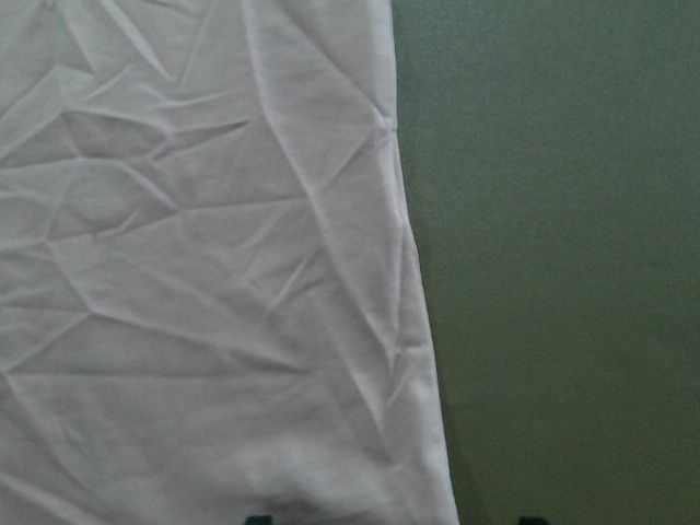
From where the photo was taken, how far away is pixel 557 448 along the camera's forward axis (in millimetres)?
147

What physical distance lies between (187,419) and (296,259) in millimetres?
58

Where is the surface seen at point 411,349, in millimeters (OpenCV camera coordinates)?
(18, 27, 152)

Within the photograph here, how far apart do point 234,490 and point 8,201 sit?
117 millimetres

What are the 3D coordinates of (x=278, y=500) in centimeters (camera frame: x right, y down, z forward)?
(-2.1, 7.0, 14.8)

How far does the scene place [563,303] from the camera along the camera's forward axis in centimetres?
15.3

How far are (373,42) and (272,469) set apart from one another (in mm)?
139

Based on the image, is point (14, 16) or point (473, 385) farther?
point (14, 16)

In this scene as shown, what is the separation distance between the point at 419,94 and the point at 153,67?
0.09m

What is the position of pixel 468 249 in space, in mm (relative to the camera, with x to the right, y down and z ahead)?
(36, -3, 156)

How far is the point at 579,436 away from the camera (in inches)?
5.80

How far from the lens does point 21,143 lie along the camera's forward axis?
0.17 metres

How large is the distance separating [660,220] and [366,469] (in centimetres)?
11.7

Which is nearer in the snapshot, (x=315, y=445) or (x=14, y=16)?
(x=315, y=445)

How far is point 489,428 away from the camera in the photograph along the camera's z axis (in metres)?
0.15

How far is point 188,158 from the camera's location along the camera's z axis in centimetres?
16.3

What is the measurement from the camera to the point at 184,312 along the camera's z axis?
0.16 meters

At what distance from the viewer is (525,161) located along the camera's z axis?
0.16 m

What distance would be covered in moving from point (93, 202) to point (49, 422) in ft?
0.23

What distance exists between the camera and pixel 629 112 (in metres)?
0.16

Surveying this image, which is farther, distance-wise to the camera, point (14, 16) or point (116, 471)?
point (14, 16)
